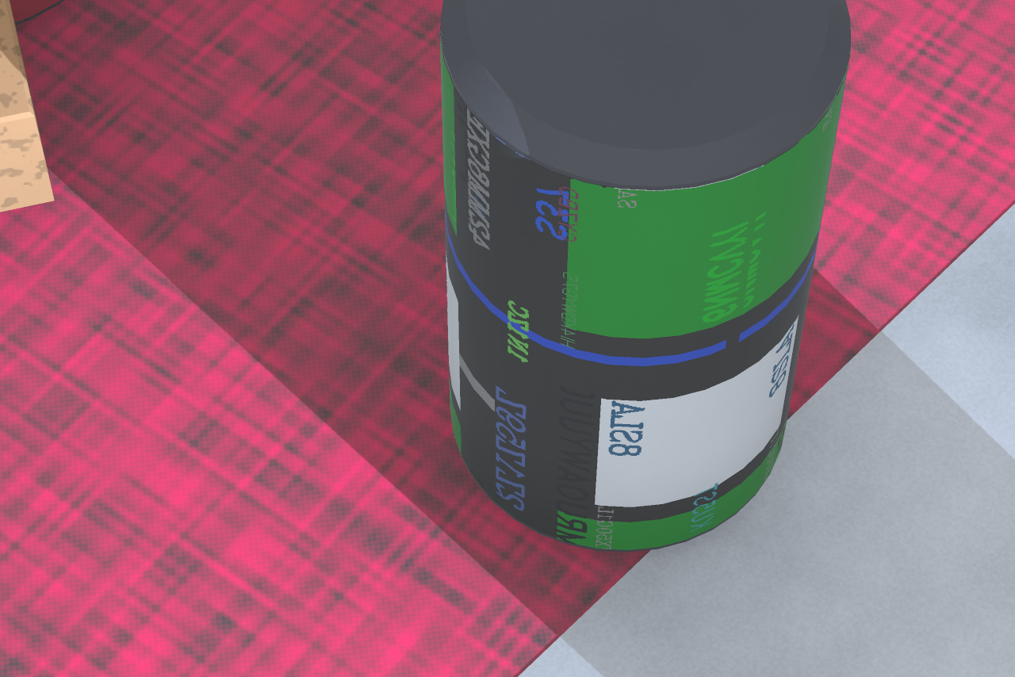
Q: depth from camera for the can at (631, 250)
Round it. Reply in plain English.
A: In this image, the depth of the can at (631, 250) is roughly 41cm.
Q: Of the two, the surface at (810, 32) and the surface at (434, 300), which one is farther back? Reply in plain English.
A: Of the surface at (810, 32) and the surface at (434, 300), the one farther from the camera is the surface at (434, 300).
Q: the depth at the surface at (419, 338)? Round it. Reply in plain English.
A: The range from the camera to the surface at (419, 338) is 53cm.
